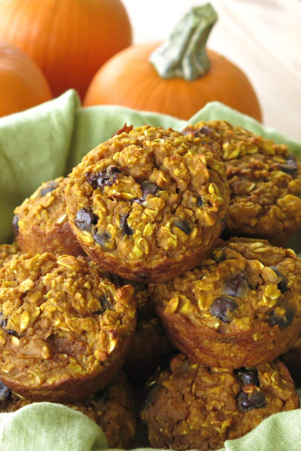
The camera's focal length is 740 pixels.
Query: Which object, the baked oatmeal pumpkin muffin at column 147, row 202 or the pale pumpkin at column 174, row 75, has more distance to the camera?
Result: Out of the baked oatmeal pumpkin muffin at column 147, row 202 and the pale pumpkin at column 174, row 75, the one further from the camera is the pale pumpkin.
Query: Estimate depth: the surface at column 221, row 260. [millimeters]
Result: The surface at column 221, row 260 is at a depth of 315 mm.
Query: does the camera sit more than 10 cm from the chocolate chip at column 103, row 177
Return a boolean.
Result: True
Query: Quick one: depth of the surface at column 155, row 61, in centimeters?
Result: Along the camera's viewing axis, the surface at column 155, row 61 is 56.5 cm out.
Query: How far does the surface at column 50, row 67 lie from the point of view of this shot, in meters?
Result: The surface at column 50, row 67 lies at roughly 0.629 m from the camera.
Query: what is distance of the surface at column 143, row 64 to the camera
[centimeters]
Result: The range from the camera to the surface at column 143, row 64 is 56.7 cm.
